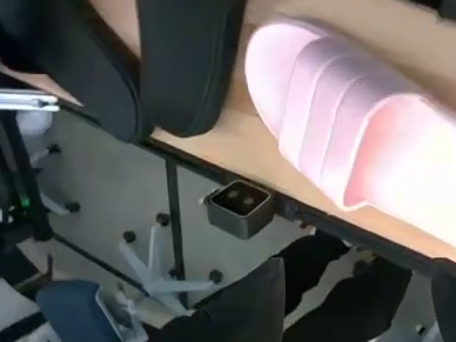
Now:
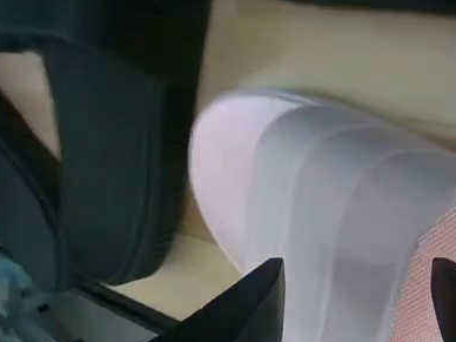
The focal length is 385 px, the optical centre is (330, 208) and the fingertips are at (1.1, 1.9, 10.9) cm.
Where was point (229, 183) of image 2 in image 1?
[272, 78]
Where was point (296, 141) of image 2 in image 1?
[319, 60]
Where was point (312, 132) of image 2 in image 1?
[328, 55]
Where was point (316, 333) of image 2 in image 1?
[319, 164]
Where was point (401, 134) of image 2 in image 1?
[374, 60]
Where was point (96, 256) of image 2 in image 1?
[171, 118]
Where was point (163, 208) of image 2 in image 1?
[219, 89]
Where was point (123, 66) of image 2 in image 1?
out of view
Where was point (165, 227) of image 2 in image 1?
[219, 102]
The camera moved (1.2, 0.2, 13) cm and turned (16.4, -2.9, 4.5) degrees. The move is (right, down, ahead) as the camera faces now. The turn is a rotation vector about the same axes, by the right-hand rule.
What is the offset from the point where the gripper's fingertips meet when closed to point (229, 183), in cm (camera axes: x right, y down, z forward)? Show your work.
Match in image 1: (272, 78)
Lens distortion: small
With the camera's turn undone = (272, 78) rotated by (-16.4, 2.9, -4.5) degrees = (289, 197)
Shift in x = 289 - 229 = 60 px
Pixels from centre = 289 - 330 = -41 px
Depth = (focal length * move right - pixels from centre * move ahead) / shift = (385 * 1.2 - (-41) * 13) / 60 = (462 - (-533)) / 60 = 995 / 60 = 16.6 cm
Right of the camera = (x - centre x) * depth / focal length = (229 - 330) * 16.6 / 385 = -4.4 cm
Down from the camera = (y - centre y) * depth / focal length = (183 - 208) * 16.6 / 385 = -1.1 cm
From the fingertips = (right, down, depth) - fingertips = (-4.4, -1.1, 16.6) - (1.1, 1.9, 10.9) = (-5.5, -3.0, 5.7) cm
Between the fingers? no
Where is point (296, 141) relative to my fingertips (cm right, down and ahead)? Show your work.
Match in image 1: (319, 60)
Lens distortion: small
With the camera's turn undone = (319, 60) rotated by (-16.4, 2.9, -4.5) degrees = (332, 177)
Shift in x = 332 - 296 = 36 px
Pixels from centre = 332 - 330 = 2 px
Depth = (focal length * move right - pixels from centre * move ahead) / shift = (385 * 1.2 - 2 * 13) / 36 = (462 - 26) / 36 = 436 / 36 = 12.1 cm
Right of the camera = (x - centre x) * depth / focal length = (296 - 330) * 12.1 / 385 = -1.1 cm
Down from the camera = (y - centre y) * depth / focal length = (141 - 208) * 12.1 / 385 = -2.1 cm
From the fingertips = (right, down, depth) - fingertips = (-1.1, -2.1, 12.1) - (1.1, 1.9, 10.9) = (-2.2, -4.0, 1.2) cm
Between the fingers? no
